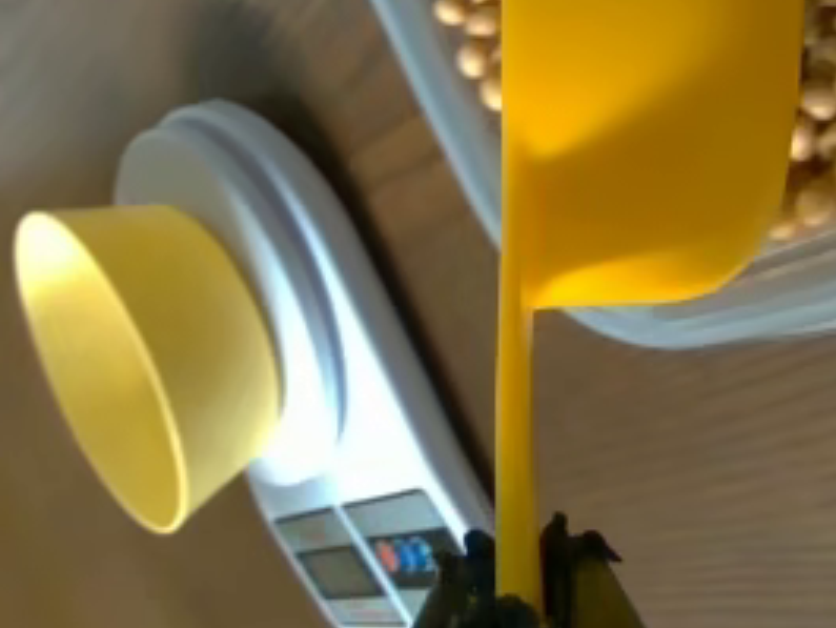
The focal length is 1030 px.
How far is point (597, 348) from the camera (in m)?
0.28
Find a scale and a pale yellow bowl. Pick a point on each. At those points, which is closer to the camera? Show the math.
Scale: at (370, 500), depth ~ 36.8 cm
Pale yellow bowl: at (140, 301), depth ~ 31.0 cm
Compare the depths: 31.0 < 36.8
Answer: pale yellow bowl
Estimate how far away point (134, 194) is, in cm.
38.5
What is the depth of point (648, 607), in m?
0.30
